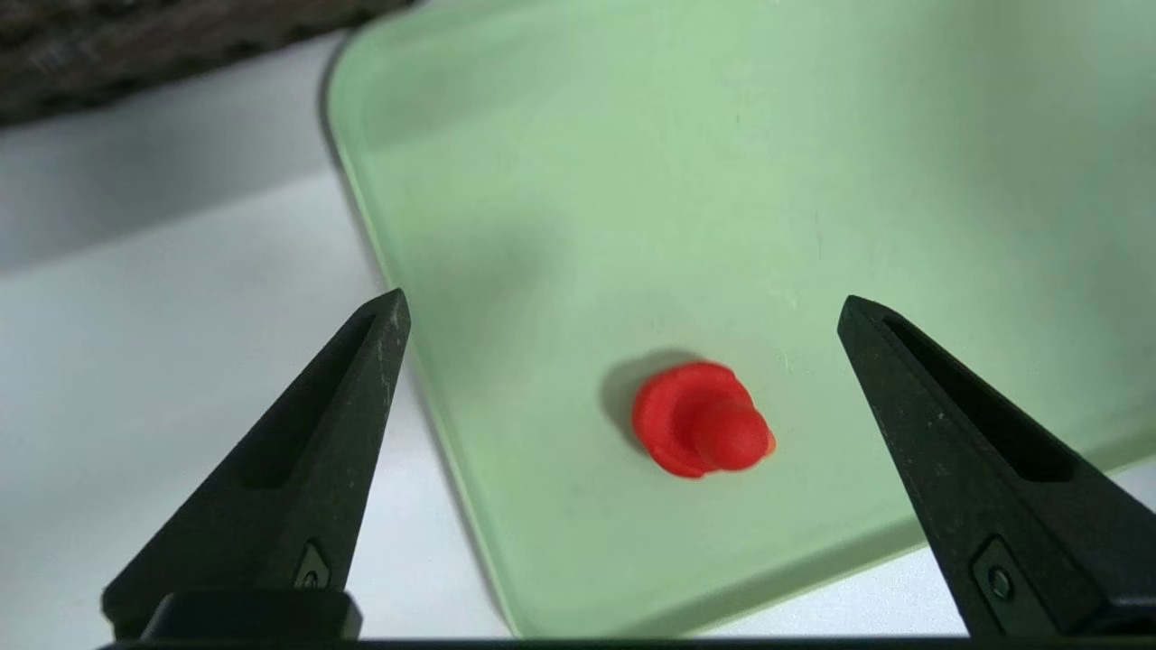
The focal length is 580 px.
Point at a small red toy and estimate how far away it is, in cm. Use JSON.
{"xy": [700, 425], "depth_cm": 21.4}
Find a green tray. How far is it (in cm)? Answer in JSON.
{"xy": [652, 170], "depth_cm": 24.0}
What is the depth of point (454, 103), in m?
0.232
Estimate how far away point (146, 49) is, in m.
0.181
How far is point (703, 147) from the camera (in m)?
0.242
